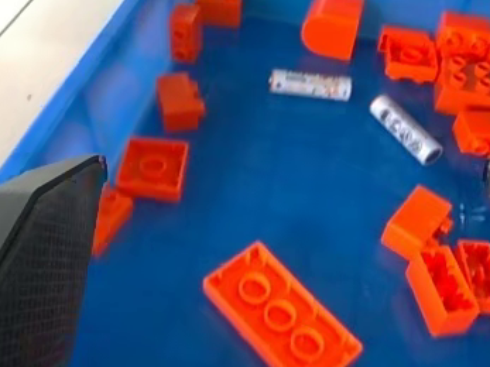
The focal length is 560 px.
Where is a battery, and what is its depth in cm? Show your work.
Position in the image: (389, 112)
Edges: (375, 99), (436, 160)
Span in pixels = √((436 - 375)² + (160 - 99)²) = 86 px
Real span ≈ 4.5 cm
Distance from the camera = focal length · real span / span in pixels = 560 · 4.5 / 86 = 29.3 cm
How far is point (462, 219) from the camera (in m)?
0.261
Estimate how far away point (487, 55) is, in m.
0.327
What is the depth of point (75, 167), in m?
0.091
